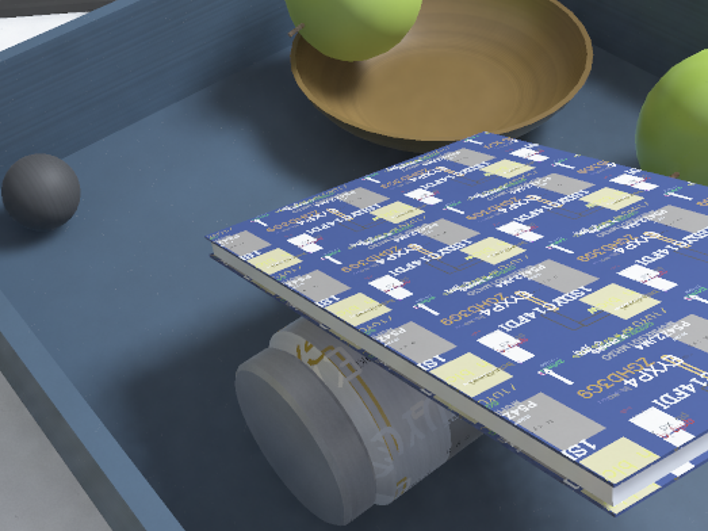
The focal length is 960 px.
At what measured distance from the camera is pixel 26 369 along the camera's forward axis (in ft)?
1.12

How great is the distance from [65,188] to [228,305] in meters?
0.10

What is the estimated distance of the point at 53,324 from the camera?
0.45 meters

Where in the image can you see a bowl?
(456, 68)

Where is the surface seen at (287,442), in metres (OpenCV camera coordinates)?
(-0.024, 0.064, 0.347)

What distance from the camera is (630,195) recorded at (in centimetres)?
35.8

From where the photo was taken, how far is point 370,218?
1.231 ft

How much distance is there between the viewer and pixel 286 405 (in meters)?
0.33

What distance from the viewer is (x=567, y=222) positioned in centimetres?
34.5

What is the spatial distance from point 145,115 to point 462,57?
19.2cm

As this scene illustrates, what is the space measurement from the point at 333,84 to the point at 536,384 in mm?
333

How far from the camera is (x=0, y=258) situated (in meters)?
0.48

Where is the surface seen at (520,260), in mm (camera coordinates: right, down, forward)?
(55, -2, 323)

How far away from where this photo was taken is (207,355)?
0.43m

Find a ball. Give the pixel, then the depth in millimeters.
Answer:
[41, 193], 465 millimeters

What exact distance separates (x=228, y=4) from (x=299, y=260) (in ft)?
0.85
